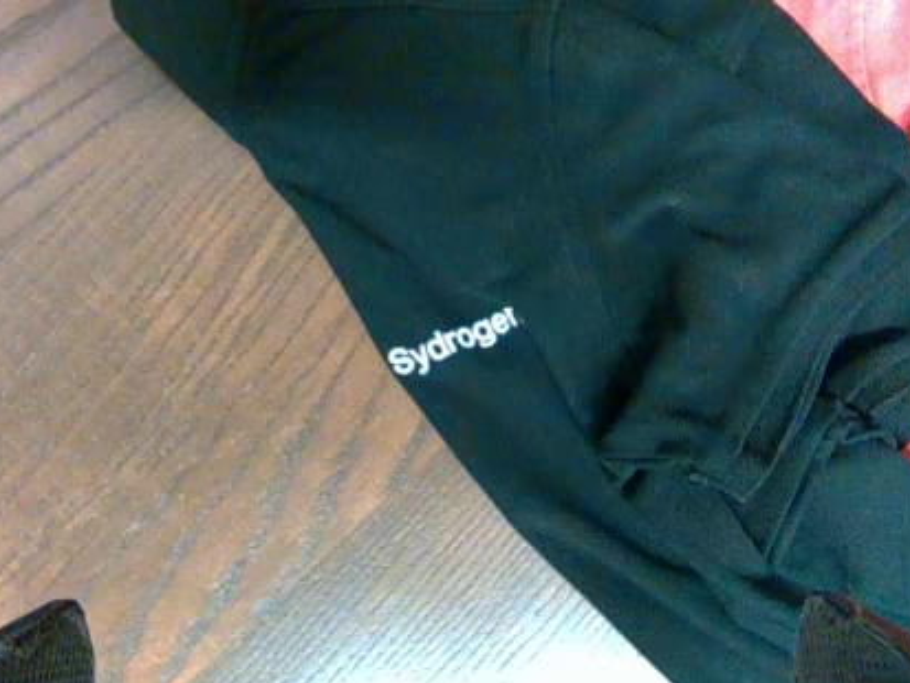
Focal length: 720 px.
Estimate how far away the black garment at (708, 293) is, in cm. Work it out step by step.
True size ~ 22.1 cm
Endpoints: (500, 506), (880, 120)
Size in the image = sqrt((880 - 500)**2 + (506 - 120)**2) = 542 px
Depth = focal length * true size / size in the image = 720 * 22.1 / 542 = 29.4 cm
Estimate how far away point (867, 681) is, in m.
0.077
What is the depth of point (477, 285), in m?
0.301
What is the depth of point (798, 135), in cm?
28.9
